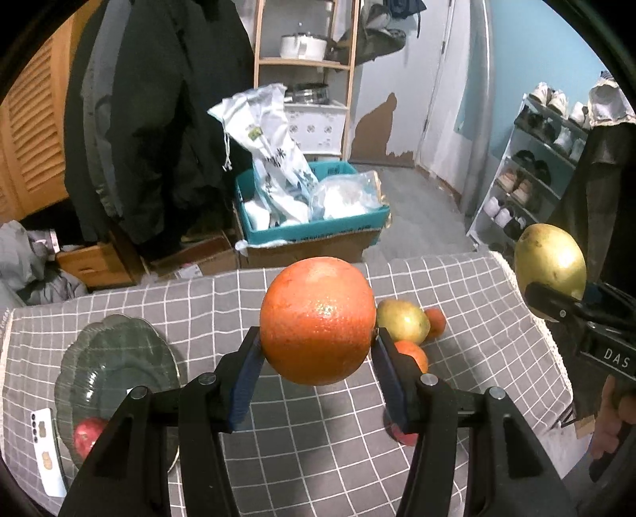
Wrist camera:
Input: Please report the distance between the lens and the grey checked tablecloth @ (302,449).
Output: 21.3 cm
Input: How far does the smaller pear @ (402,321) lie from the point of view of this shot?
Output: 29.3 cm
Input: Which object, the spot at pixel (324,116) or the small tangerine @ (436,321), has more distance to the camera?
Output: the spot at pixel (324,116)
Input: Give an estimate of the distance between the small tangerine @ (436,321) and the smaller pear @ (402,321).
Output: 6.9 cm
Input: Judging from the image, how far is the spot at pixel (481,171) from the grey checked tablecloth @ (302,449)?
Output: 161.6 cm
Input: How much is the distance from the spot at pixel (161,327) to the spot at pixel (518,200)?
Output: 132.4 cm
